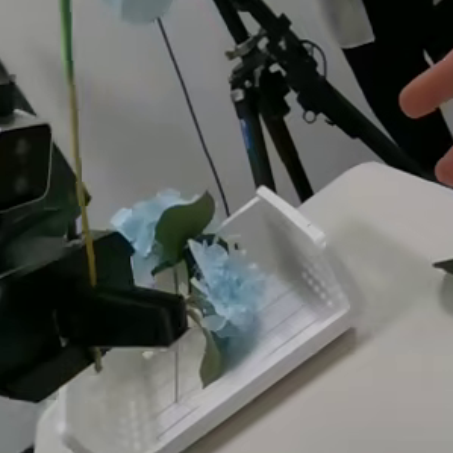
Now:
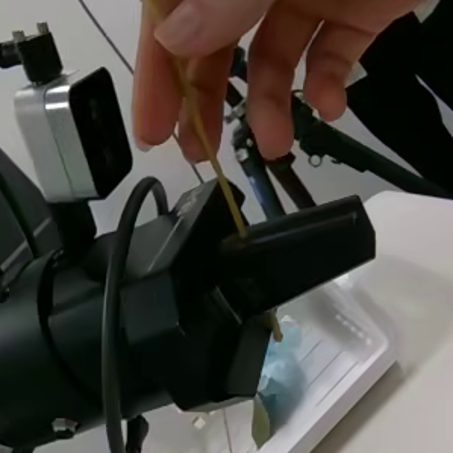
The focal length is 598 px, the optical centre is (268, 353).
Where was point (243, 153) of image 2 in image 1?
[239, 94]
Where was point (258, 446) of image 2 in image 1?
[204, 385]
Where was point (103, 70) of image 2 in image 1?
moved
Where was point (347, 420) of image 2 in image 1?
[295, 374]
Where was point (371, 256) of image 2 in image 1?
moved
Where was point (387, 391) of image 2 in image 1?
[338, 353]
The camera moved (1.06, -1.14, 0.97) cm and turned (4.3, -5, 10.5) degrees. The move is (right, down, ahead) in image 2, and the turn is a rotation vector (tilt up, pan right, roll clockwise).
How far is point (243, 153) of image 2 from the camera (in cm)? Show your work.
Same point in image 1: (239, 94)
Lens distortion: small
Without the rotation = (239, 94) rotated by (-4.3, 5, -10.5) degrees = (250, 151)
Parallax in x = 250 - 243 = 7 px, too small to triangulate
Estimated depth: about 116.4 cm
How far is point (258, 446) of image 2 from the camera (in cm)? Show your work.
Same point in image 1: (204, 385)
Lens distortion: small
Without the rotation = (204, 385) rotated by (-4.3, 5, -10.5) degrees = (267, 436)
Parallax in y = 436 - 446 = -10 px
Pixels from centre = 436 - 353 = 83 px
Depth = (focal length * move down - pixels from centre * move ahead) / parallax = (598 * (-1.14) - 83 * 0.97) / (-10) = (-681.72 - 80.51) / (-10) = -762.23 / (-10) = 76.2 cm
